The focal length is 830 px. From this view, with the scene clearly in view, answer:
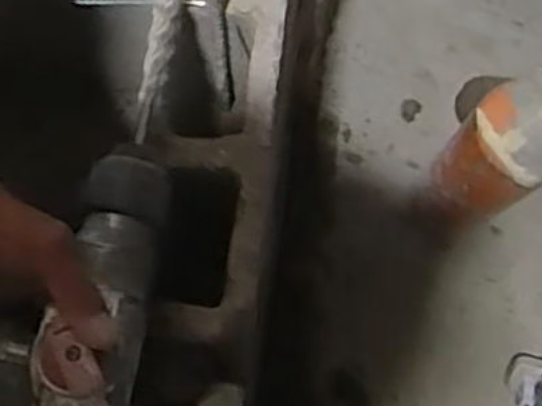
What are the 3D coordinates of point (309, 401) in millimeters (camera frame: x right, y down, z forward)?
(53, 277, 1179)

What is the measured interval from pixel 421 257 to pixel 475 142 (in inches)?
14.97

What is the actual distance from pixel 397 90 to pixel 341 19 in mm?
141

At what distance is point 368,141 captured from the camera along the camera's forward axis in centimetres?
124.2

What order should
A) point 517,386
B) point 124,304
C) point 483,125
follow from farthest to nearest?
point 517,386, point 483,125, point 124,304

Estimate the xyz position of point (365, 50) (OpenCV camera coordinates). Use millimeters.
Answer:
(146, -236, 1284)

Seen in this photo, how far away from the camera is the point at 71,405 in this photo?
0.442m

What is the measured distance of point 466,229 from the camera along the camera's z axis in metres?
1.211

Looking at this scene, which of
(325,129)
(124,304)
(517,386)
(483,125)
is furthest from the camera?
(325,129)

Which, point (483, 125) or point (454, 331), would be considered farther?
point (454, 331)

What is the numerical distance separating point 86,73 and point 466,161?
0.551 metres

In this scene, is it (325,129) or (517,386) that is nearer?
(517,386)

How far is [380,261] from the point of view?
120.0 cm

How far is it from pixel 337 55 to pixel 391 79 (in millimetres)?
90

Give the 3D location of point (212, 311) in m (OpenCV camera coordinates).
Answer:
(-0.038, 0.070, 0.541)

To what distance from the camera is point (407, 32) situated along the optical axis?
1296mm

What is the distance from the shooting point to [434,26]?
129.9 cm

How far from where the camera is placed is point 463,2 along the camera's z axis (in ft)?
4.285

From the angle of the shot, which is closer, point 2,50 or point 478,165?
point 478,165

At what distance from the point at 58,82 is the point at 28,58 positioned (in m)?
0.052

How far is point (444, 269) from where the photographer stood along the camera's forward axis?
47.29 inches

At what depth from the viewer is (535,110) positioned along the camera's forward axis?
83.5 centimetres

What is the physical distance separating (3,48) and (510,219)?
0.754 m
